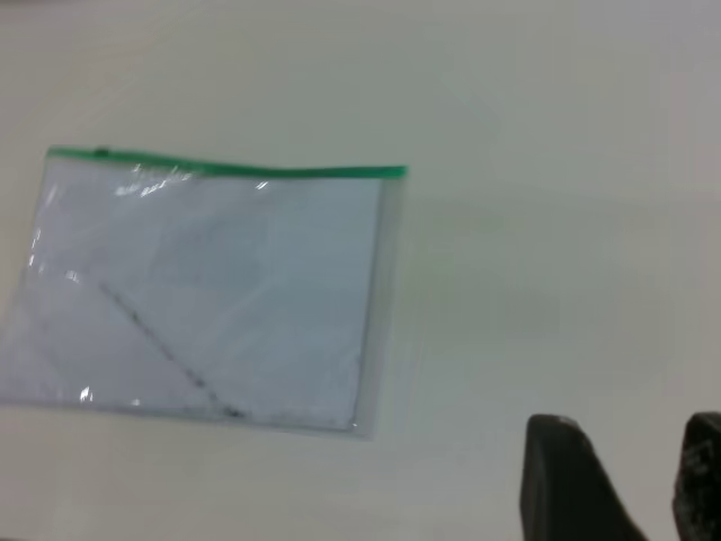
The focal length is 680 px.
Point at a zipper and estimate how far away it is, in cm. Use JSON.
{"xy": [249, 169], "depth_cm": 56.7}
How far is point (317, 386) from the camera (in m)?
0.495
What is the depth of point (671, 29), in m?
0.582
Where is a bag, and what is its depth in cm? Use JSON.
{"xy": [215, 293], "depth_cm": 53.9}
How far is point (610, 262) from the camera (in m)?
0.506
